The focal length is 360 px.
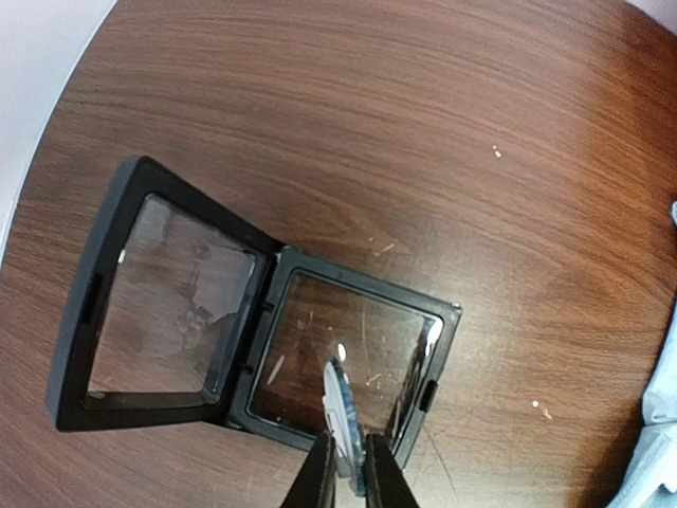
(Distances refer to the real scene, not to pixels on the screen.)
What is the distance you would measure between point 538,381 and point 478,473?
0.155 ft

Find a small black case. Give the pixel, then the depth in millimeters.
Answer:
[267, 329], 126 millimeters

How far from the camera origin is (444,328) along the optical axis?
13.1cm

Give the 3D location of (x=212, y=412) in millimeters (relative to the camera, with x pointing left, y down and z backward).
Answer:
(48, 52, -112)

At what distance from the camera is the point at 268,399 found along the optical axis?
5.01 inches

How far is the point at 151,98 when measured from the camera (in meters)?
0.14

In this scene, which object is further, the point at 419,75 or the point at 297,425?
the point at 419,75

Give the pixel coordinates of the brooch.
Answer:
(341, 397)

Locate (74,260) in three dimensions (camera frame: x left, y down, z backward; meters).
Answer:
(0.127, -0.002, -0.132)

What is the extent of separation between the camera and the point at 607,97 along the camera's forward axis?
5.94 inches

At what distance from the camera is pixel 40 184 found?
0.443 feet

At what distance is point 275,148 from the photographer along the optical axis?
0.14 meters

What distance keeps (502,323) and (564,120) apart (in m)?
0.11

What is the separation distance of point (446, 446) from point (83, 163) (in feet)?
0.69

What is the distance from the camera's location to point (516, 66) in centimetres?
14.9

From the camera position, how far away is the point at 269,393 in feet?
0.42

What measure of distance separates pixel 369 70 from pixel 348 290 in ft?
0.33
